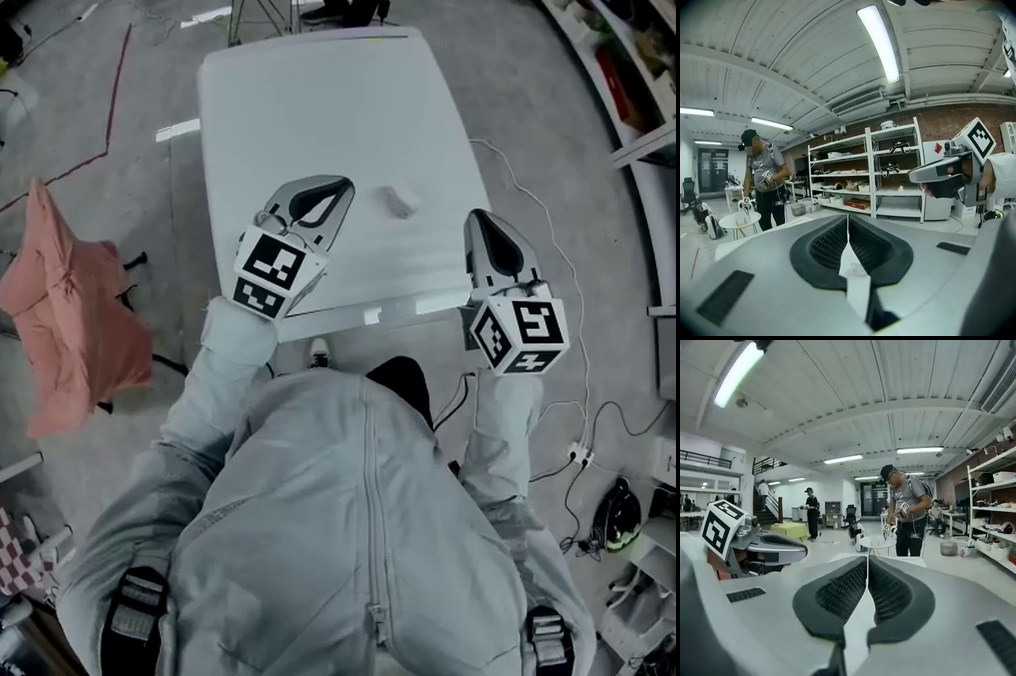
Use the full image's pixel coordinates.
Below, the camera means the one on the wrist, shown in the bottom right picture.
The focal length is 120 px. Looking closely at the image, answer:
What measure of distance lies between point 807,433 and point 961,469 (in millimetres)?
5414

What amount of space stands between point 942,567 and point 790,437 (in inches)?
179.44

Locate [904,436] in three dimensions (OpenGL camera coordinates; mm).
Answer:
(1537, 2029, -2666)

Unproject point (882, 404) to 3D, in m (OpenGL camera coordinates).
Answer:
(0.565, 1.932, -1.621)

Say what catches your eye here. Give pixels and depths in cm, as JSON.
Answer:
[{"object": "small round table", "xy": [875, 545], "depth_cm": 135.5}, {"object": "person", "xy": [908, 507], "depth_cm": 115.3}]

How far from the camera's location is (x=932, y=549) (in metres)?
2.471

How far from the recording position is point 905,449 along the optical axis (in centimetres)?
269.2

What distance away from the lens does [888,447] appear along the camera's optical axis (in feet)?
11.403

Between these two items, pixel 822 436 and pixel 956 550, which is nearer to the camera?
pixel 956 550

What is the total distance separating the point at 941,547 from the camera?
216.1cm

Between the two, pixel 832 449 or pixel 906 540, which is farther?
pixel 832 449

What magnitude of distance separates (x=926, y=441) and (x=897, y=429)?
117.3cm

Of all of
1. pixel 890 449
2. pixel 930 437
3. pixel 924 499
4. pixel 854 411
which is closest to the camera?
pixel 924 499

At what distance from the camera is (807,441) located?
317.4 centimetres

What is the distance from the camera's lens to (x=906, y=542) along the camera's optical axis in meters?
1.419

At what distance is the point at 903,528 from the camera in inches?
55.25

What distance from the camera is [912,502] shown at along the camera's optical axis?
1246 mm

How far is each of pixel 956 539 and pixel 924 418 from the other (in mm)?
3098
